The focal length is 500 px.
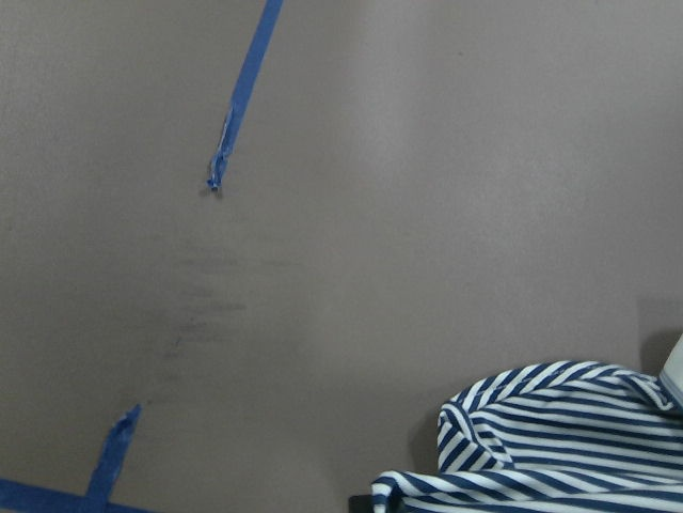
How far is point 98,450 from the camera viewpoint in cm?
20.3

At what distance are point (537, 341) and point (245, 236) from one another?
0.509 feet

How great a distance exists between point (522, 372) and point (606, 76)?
0.21m

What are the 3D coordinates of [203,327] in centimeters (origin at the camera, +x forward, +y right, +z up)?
(22.8, -6.4, -3.1)

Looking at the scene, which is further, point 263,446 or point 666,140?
point 666,140

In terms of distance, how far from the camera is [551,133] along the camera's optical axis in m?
0.30

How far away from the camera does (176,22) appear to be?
0.29 m

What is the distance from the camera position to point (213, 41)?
0.959ft

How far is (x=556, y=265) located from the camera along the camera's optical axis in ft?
0.88

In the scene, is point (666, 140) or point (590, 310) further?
point (666, 140)

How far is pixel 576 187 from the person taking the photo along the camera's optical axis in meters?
0.29

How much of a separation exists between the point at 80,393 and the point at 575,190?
27.6cm

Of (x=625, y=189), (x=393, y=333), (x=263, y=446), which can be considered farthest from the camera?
(x=625, y=189)

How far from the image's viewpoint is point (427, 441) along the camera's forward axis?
223 millimetres

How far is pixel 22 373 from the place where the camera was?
210 millimetres

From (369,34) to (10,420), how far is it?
27.9 cm

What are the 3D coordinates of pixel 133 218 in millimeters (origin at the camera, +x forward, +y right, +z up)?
(244, -102, 20)

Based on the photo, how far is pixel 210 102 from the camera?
0.28 meters

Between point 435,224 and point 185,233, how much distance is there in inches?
5.09

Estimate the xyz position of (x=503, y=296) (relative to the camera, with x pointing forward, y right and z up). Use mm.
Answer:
(255, 83, -19)

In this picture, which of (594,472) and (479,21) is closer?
(594,472)

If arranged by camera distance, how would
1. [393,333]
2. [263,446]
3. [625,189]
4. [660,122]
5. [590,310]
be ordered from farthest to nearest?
[660,122] → [625,189] → [590,310] → [393,333] → [263,446]
